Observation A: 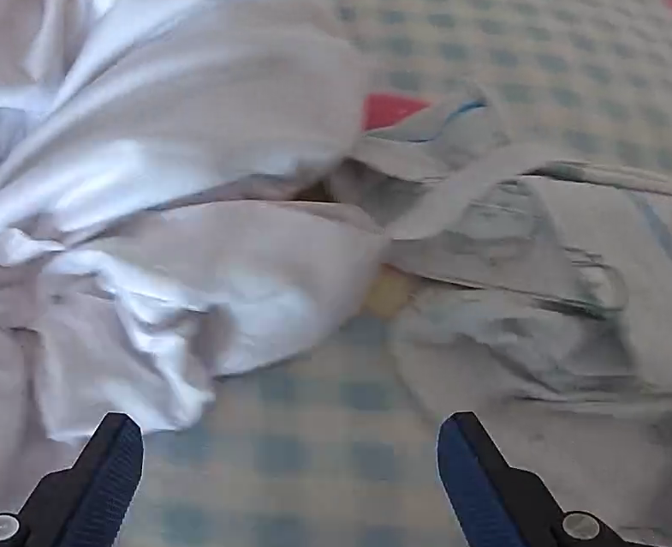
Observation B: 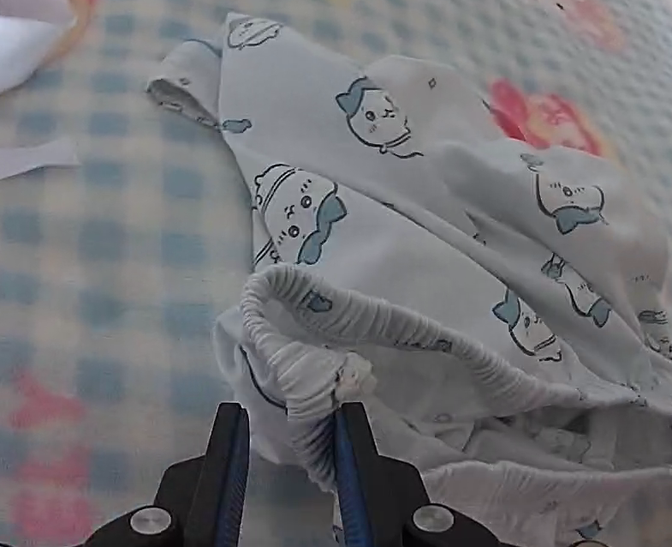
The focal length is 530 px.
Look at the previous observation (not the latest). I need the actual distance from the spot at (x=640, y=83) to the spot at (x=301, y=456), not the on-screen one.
Roughly 40.9 cm.
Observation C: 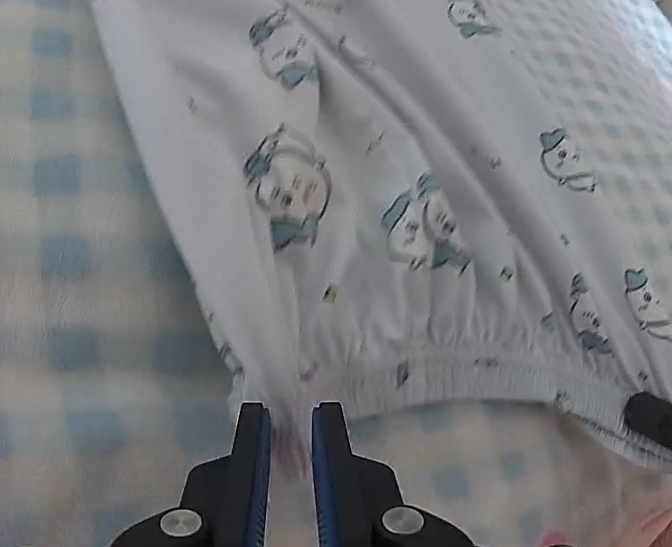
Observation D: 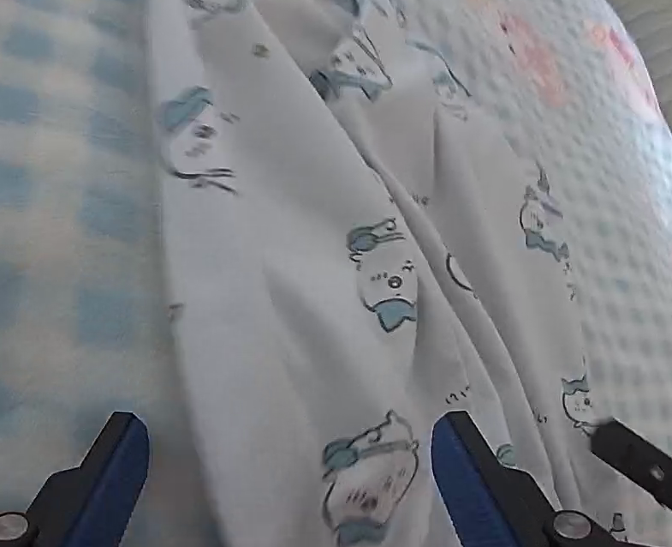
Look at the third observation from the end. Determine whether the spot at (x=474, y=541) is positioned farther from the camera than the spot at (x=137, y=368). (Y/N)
N.
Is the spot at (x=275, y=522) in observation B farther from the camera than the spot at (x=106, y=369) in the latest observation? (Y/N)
Y.
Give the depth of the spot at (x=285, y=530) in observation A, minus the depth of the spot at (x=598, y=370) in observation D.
-16.3 cm.
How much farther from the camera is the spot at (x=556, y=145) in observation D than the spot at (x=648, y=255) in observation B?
26.5 cm.
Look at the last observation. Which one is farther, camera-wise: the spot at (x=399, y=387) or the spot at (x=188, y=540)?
The spot at (x=399, y=387).
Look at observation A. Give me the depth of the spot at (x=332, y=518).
Roughly 18.4 cm.
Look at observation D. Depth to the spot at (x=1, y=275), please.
Roughly 10.9 cm.
